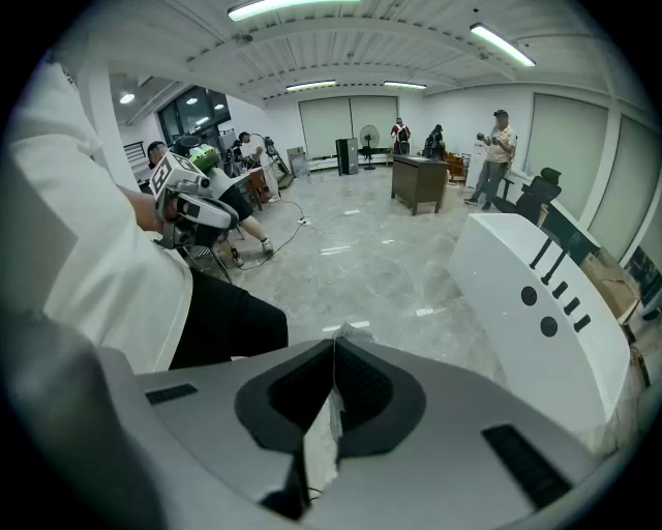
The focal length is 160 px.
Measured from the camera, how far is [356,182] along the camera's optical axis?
351.4 cm

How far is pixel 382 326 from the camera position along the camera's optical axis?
99.7 centimetres

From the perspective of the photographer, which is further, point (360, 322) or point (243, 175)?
point (243, 175)

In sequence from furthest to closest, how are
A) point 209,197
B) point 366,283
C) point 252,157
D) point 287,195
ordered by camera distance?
1. point 287,195
2. point 252,157
3. point 366,283
4. point 209,197

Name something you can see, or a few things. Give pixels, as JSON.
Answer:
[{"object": "bathtub", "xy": [537, 310]}]

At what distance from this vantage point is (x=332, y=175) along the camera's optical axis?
4.331 metres

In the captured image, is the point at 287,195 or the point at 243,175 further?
the point at 287,195

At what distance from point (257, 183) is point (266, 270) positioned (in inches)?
90.46

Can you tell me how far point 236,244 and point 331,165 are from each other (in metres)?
4.627

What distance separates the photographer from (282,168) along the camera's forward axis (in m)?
2.780

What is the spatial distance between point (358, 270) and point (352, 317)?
46.3 centimetres

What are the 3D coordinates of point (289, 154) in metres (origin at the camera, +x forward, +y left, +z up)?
(4.506, 1.513, 3.627)

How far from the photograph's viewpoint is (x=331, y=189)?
10.668ft

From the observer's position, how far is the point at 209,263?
6.015 ft

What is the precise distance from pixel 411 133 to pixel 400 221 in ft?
14.466

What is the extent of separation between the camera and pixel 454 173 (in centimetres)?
322.0

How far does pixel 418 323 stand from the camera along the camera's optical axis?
966mm

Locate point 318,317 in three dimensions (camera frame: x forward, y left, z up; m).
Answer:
(1.104, 0.119, -0.395)
